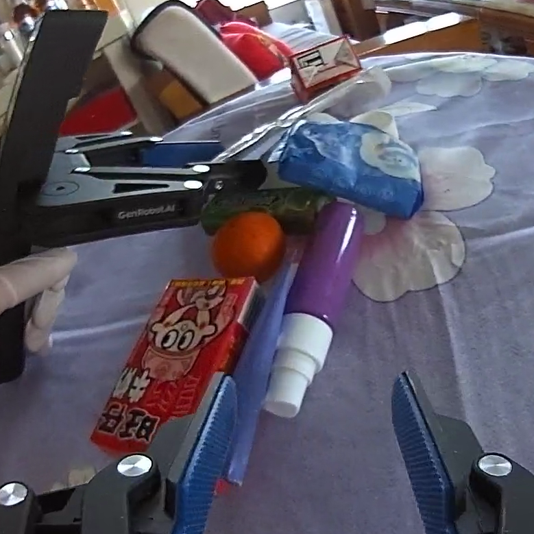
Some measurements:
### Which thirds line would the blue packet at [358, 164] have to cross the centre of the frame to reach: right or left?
Left.

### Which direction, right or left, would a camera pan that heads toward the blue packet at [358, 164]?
Right.

